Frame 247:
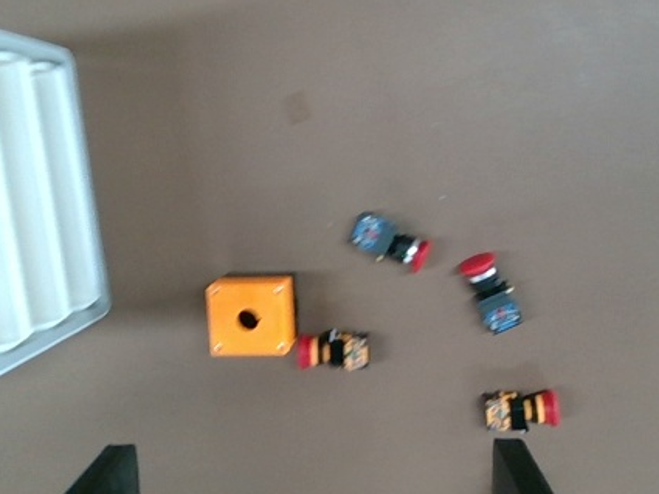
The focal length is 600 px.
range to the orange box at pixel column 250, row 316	0.608 m.
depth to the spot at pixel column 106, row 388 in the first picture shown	0.693 m.
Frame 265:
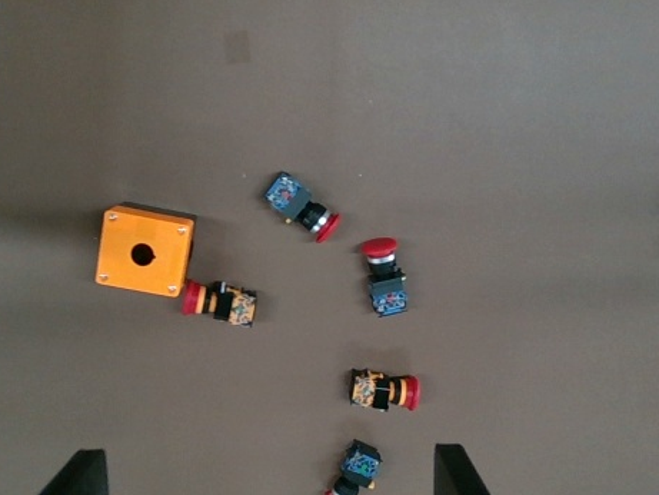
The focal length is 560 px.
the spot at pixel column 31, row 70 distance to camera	0.516 m.
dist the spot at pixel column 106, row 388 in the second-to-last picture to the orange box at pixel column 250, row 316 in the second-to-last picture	0.212 m.
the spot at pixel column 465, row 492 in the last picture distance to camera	0.123 m.
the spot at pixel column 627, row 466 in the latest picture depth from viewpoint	0.697 m.
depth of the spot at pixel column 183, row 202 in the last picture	0.561 m.
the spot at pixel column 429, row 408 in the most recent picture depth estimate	0.646 m.
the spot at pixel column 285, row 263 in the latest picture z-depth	0.588 m.
